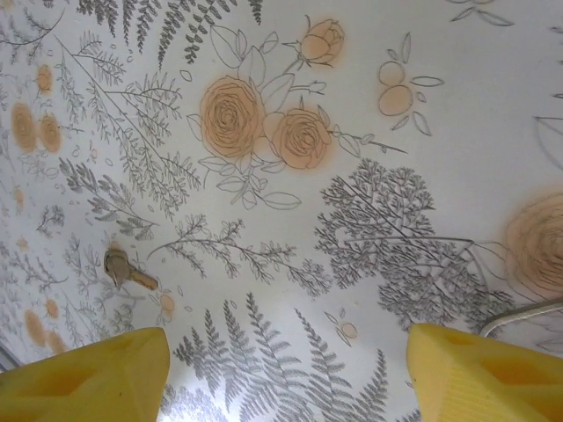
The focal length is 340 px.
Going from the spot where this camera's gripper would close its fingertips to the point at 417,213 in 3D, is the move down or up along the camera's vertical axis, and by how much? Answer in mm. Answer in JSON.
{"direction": "up", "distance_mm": 35}

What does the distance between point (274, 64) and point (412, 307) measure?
0.120m

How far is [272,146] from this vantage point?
16.1 cm

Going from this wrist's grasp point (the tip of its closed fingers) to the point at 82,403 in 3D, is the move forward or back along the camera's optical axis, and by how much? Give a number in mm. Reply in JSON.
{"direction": "back", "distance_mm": 36}

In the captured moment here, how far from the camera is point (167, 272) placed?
21.9 cm

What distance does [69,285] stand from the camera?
0.953ft

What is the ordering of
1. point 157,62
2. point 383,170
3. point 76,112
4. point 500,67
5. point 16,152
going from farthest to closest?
point 16,152, point 76,112, point 157,62, point 383,170, point 500,67

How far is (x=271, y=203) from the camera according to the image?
16.8 cm

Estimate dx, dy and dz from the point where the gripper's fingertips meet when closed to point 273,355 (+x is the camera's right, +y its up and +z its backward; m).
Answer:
(-0.007, -0.043, -0.093)

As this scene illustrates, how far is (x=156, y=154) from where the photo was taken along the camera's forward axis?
7.99 inches

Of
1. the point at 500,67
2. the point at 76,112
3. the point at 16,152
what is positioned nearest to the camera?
the point at 500,67

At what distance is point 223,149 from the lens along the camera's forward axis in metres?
0.176

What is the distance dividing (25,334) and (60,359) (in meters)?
0.384

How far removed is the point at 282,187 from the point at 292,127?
1.12 inches

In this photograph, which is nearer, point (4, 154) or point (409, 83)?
point (409, 83)

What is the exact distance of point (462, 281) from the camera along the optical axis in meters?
0.130

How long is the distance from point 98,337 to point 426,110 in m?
0.295

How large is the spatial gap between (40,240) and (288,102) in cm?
27.6

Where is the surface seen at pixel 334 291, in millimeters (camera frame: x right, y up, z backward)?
(23, -37, -159)

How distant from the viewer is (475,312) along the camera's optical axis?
13.0cm

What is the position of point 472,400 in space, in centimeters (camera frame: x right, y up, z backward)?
(3.6, -3.6, -6.5)

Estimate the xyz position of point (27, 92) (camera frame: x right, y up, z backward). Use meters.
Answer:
(-0.199, 0.092, -0.264)

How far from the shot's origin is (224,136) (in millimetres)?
174

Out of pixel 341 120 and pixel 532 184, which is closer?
pixel 532 184

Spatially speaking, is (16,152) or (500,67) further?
(16,152)

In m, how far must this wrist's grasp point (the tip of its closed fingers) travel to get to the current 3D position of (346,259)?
0.067
